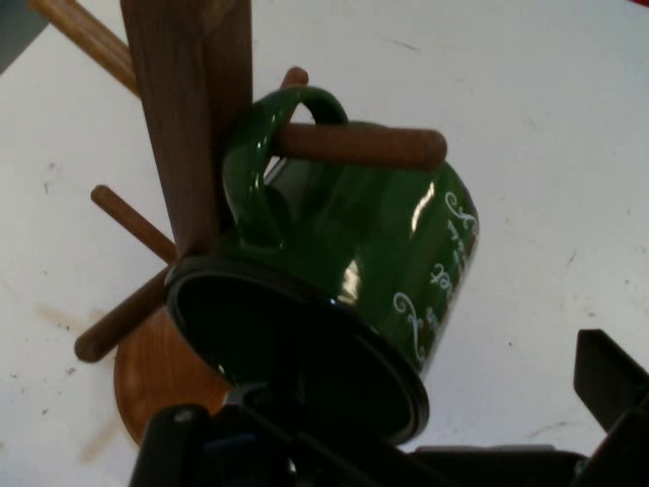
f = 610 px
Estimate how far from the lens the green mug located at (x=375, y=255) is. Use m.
Approximately 0.173 m.

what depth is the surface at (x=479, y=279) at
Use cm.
Approximately 46.2 cm.

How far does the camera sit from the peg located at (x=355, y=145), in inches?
Approximately 5.9 in.

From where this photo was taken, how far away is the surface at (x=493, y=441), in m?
Approximately 0.409 m.

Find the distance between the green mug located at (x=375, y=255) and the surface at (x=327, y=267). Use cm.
Approximately 1.6 cm.

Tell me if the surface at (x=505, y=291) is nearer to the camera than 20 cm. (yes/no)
No.

